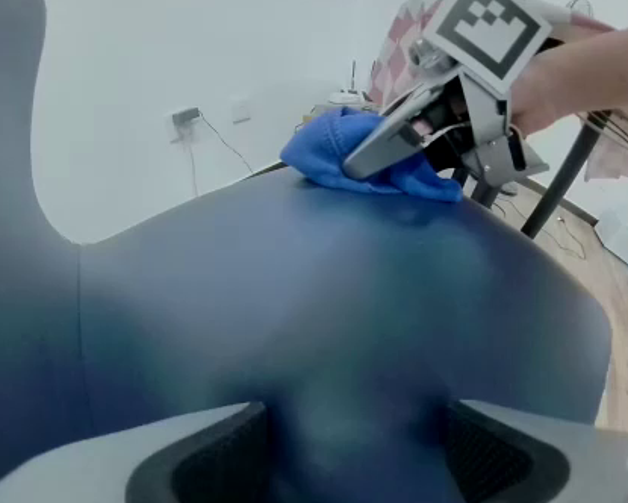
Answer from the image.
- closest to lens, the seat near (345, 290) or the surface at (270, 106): seat near (345, 290)
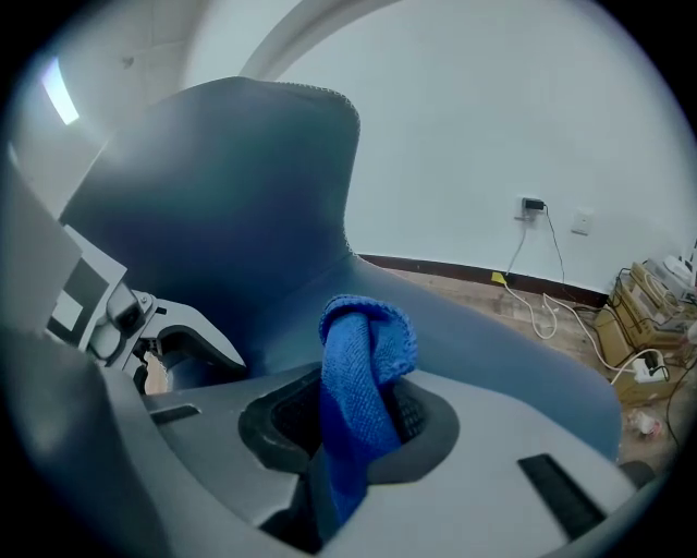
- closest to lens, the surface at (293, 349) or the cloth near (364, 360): cloth near (364, 360)
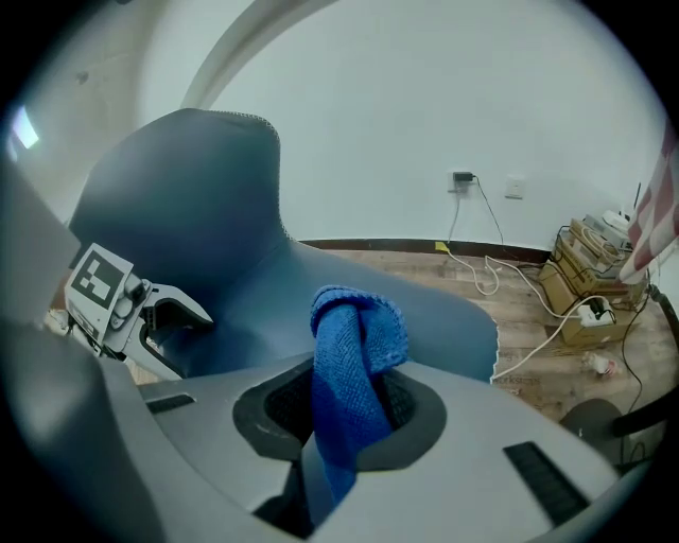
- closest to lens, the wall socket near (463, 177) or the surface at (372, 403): surface at (372, 403)
